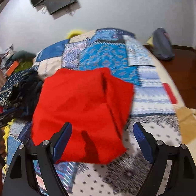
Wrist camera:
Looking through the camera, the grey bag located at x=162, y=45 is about 836 millimetres away.
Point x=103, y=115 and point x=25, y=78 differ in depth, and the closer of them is point x=103, y=115.
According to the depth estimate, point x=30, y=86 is 350 millimetres from the camera.
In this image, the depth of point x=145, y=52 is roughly 363 millimetres.
